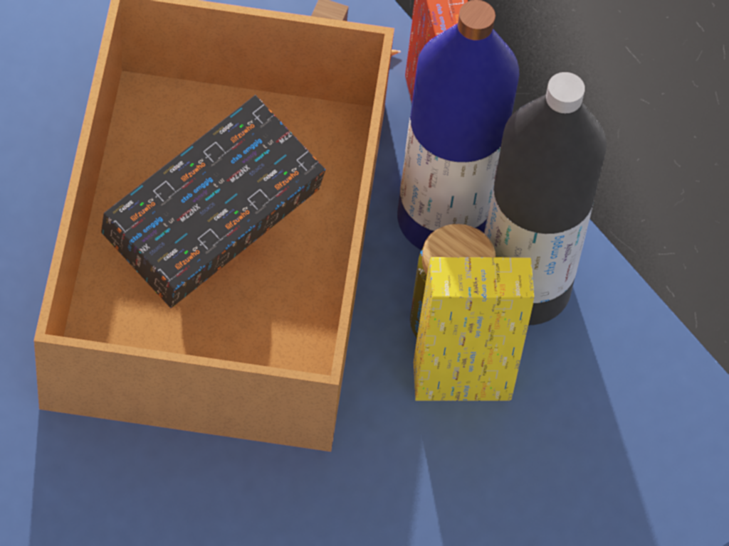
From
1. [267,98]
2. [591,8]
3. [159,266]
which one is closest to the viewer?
[159,266]

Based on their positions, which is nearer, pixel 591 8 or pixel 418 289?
pixel 418 289

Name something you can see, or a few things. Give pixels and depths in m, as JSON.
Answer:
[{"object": "bottle", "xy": [456, 126], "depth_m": 2.368}]

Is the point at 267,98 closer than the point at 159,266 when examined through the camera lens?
No

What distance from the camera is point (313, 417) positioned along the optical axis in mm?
2382

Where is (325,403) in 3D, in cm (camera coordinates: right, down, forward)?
(-3.3, 11.1, 235.8)

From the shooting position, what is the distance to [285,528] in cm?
238.8

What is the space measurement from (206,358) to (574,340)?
36.7 centimetres

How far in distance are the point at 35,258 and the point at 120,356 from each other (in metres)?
0.220

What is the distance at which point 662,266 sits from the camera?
3.591 m

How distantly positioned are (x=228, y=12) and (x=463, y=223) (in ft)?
0.951

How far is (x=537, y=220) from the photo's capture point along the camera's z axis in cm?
236.3

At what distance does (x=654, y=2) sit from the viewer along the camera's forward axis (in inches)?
150.34

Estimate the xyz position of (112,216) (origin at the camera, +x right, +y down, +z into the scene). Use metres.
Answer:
(-0.218, -0.049, 2.392)

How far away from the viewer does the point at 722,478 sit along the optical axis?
8.009 feet

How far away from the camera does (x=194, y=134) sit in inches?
102.17

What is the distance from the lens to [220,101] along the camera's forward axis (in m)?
2.617

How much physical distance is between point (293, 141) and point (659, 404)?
0.404m
